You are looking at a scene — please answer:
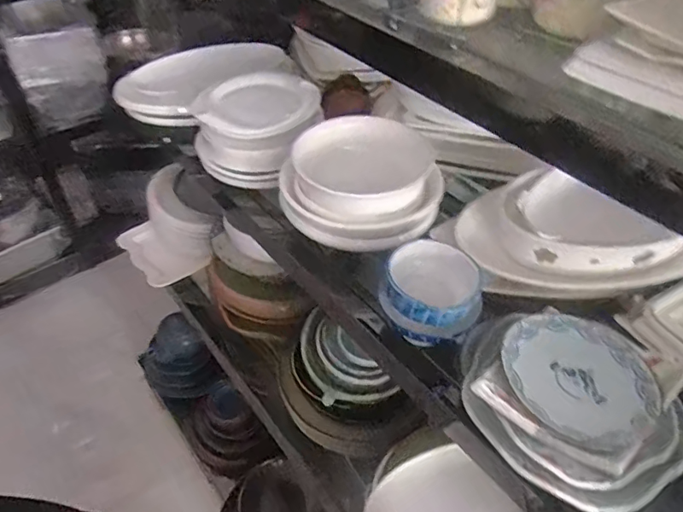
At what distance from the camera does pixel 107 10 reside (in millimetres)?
1911

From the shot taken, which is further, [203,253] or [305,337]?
[203,253]

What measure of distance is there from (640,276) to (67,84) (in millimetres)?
1923

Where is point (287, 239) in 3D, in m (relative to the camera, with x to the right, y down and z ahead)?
(-0.107, -0.033, 1.018)

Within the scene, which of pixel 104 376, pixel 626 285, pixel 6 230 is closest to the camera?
pixel 626 285

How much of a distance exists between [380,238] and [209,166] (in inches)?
14.85

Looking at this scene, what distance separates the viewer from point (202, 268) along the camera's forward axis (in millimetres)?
1265

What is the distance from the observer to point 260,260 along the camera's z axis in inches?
41.44

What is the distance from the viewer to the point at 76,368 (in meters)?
2.48

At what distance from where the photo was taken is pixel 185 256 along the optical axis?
1296mm

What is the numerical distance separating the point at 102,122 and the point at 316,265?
1402 mm

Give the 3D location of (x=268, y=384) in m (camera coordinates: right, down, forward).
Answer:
(-0.203, 0.356, 1.433)

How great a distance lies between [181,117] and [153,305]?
1.53 m

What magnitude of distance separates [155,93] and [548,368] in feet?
3.06

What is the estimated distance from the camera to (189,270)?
126.2 cm

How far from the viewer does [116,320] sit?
2404 millimetres

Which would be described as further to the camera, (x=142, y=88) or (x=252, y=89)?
(x=142, y=88)

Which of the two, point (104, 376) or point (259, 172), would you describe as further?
point (104, 376)

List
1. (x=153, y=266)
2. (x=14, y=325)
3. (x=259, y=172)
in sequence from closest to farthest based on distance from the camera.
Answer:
(x=259, y=172) < (x=153, y=266) < (x=14, y=325)

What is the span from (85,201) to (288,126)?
1.71m

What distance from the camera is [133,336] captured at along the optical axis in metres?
2.49

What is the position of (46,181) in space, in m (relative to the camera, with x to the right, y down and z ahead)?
(-1.255, -0.317, 2.185)

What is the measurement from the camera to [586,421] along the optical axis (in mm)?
564
